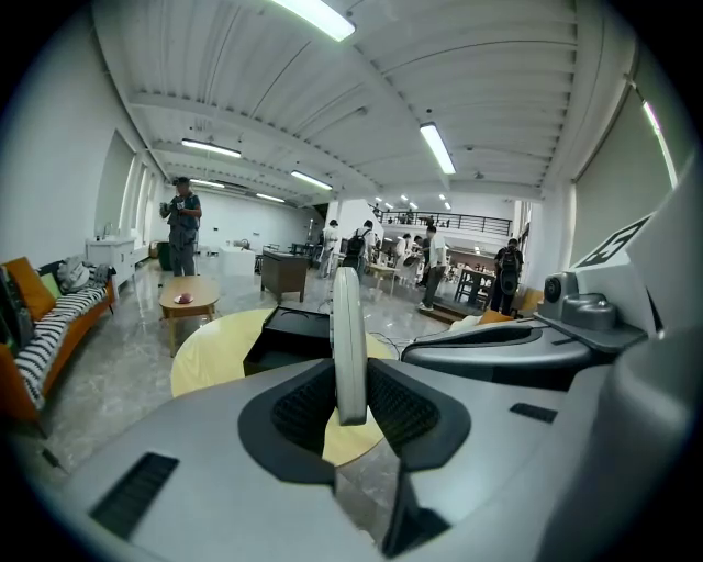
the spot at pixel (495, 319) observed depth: 1.8 meters
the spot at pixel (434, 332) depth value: 2.6 meters
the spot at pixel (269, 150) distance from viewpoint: 3.1 meters
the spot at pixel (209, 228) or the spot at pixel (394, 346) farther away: the spot at pixel (209, 228)
